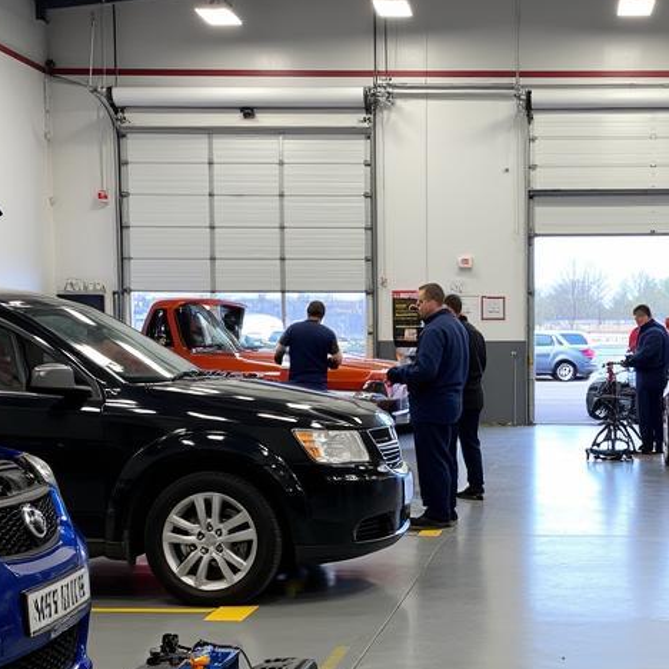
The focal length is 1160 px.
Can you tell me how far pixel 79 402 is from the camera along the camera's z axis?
6.11m

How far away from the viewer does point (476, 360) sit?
978cm

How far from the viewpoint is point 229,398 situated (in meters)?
6.13

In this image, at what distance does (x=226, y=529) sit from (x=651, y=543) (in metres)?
3.24

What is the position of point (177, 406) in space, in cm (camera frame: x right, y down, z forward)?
(-79, 37, 607)

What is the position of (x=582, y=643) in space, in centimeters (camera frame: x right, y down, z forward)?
(114, 143, 520)

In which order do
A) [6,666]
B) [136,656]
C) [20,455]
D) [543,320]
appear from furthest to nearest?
1. [543,320]
2. [136,656]
3. [20,455]
4. [6,666]

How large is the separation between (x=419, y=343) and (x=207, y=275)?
39.1ft

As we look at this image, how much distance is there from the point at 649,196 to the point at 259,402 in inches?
546

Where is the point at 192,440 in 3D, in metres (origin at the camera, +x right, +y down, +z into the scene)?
(-0.71, 0.54, 6.01)

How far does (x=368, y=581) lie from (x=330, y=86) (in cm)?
1383

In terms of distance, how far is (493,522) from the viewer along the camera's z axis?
894 cm

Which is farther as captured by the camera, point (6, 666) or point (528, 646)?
point (528, 646)

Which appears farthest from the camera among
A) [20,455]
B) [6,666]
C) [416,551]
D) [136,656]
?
[416,551]

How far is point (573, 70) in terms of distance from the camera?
18.9 meters

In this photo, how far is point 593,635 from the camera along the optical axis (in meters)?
5.34

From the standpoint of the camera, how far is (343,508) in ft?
19.8

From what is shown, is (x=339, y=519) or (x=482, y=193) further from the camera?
(x=482, y=193)

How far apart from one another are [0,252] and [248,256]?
3.85 m

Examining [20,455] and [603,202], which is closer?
[20,455]

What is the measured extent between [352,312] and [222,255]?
234 centimetres

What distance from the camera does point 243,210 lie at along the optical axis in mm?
19804

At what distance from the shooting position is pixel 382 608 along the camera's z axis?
604 cm
